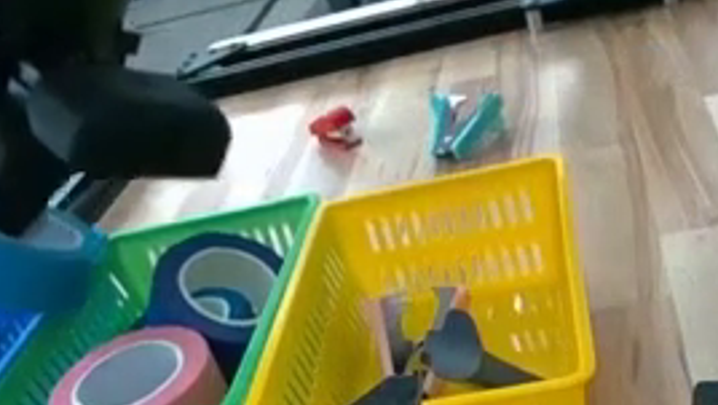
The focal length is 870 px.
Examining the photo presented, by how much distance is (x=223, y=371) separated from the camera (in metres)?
0.358

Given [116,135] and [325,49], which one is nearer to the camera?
[116,135]

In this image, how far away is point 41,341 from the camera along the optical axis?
38.5 centimetres

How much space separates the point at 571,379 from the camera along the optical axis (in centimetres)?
25.2

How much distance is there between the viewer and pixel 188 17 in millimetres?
4429

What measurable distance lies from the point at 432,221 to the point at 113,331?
162mm

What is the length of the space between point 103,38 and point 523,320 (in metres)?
0.204

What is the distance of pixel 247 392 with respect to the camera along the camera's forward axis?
11.81 inches

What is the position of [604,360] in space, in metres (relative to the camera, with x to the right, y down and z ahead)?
(0.099, 0.063, 0.336)

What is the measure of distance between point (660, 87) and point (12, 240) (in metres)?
0.382

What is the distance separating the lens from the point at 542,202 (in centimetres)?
37.5

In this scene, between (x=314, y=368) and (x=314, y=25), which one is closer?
(x=314, y=368)

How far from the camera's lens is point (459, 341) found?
0.308 meters

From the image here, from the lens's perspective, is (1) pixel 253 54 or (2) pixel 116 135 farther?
(1) pixel 253 54

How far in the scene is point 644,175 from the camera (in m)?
0.453

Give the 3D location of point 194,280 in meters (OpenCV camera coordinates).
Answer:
(-0.071, 0.035, 0.396)

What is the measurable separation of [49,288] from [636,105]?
348mm

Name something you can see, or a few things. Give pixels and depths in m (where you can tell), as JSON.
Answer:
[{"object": "yellow basket", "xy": [454, 317]}, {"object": "dark blue roll", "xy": [215, 288], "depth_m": 0.399}]
